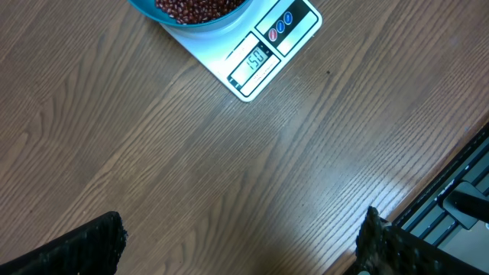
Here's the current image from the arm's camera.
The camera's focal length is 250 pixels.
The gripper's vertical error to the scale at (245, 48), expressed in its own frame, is 1.4 in up.
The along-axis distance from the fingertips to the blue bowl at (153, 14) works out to 9.0 in.
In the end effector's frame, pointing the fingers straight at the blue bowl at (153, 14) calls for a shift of 3.9 in left and 2.9 in up.
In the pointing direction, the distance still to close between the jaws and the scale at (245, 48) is 10.8 in.
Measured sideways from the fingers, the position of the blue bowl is 3.9 in left.
